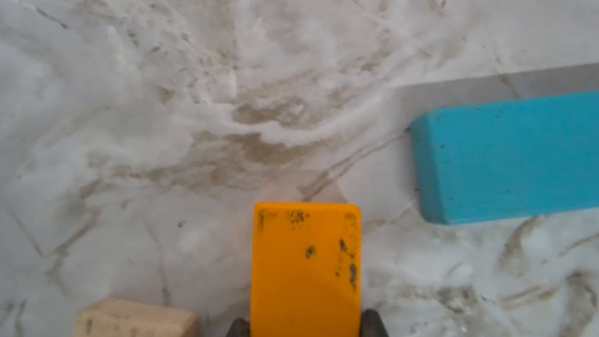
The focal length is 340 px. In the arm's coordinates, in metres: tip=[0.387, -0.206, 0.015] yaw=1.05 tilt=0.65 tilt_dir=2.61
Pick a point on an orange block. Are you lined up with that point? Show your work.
Orange block: at (304, 262)
Spot straight below the gripper: (288, 335)
Offset right in the picture ≈ 0.003 m
Offset up in the picture ≈ 0.020 m
Picture right, in the arm's axes = (cos(yaw), sin(yaw)) = (cos(1.05), sin(1.05)) = (0.498, 0.867)
Picture up, in the arm's axes = (-sin(yaw), cos(yaw)) = (-0.867, 0.498)
Move = offset right · picture right + offset up · picture up = 0.003 · (0.498, 0.867) + 0.020 · (-0.867, 0.498) = (-0.016, 0.013) m
Target = tip + move = (0.387, -0.206) + (-0.016, 0.013) = (0.371, -0.193) m
Distance to move = √((-0.016)² + 0.013²) = 0.021 m
Lined up (within 0.02 m)? 0.021 ≥ 0.02, so no
